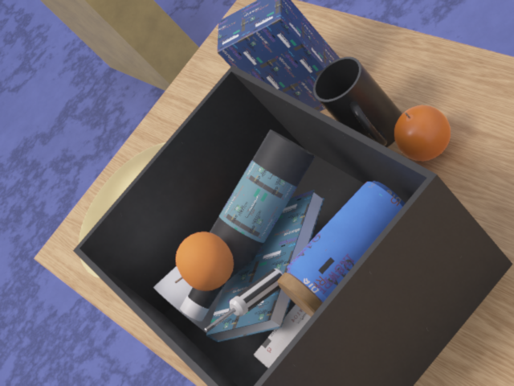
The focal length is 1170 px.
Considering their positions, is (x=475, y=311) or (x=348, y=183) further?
(x=348, y=183)

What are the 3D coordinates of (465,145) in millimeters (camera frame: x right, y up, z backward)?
(245, 56, -1380)

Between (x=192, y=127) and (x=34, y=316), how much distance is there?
5.231 feet

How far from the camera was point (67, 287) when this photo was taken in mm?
2904

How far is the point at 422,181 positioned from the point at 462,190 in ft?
0.607

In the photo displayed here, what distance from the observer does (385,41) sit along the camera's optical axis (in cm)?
157.8

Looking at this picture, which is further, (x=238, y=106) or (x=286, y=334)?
(x=238, y=106)

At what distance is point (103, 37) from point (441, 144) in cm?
184.5

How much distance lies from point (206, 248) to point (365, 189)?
0.603 ft

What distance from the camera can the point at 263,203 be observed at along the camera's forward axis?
4.322ft

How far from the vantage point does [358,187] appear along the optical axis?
56.75 inches

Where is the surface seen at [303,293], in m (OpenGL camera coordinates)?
(0.049, -0.104, -1.211)

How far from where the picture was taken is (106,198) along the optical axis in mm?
1726

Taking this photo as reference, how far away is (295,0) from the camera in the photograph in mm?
1759

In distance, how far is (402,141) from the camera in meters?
1.370

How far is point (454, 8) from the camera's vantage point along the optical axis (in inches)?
103.82

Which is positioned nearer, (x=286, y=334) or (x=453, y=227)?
(x=453, y=227)

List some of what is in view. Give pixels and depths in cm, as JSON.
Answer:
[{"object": "mug", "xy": [358, 101], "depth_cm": 140.3}, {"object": "jar", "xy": [339, 246], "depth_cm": 121.9}]
